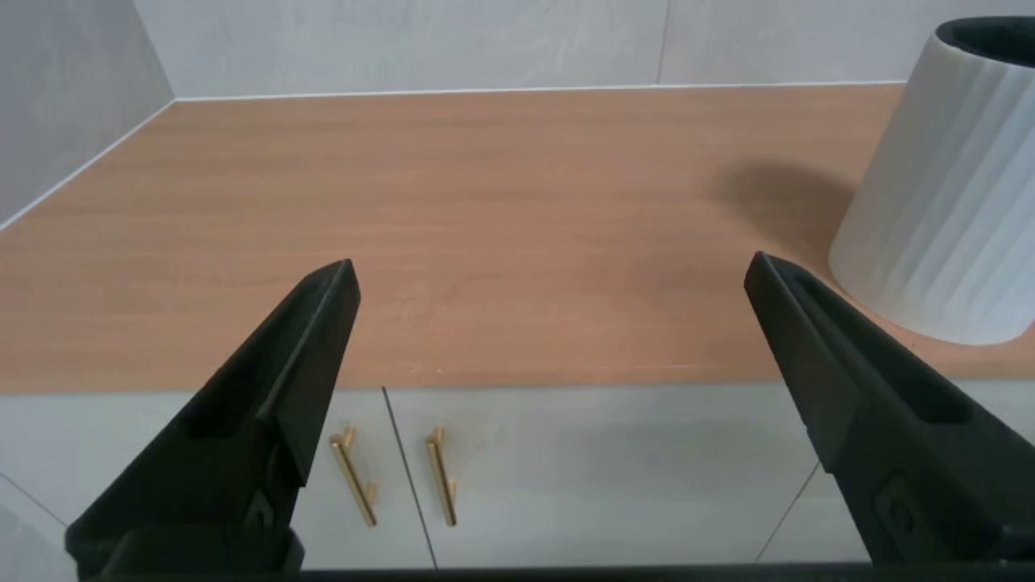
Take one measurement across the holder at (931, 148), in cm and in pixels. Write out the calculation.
True span ≈ 21.4 cm
Opposite edges: (931, 36), (931, 337)
Apparent span = 337 - 36 = 301 px
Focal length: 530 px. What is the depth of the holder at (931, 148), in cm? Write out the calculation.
Depth = focal length * true span / apparent span = 530 * 21.4 / 301 = 37.7 cm
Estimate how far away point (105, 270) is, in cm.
49.8
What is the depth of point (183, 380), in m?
0.392
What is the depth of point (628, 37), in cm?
78.1
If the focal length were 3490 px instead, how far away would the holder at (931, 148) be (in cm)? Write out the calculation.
Depth = focal length * true span / apparent span = 3490 * 21.4 / 301 = 248.1 cm
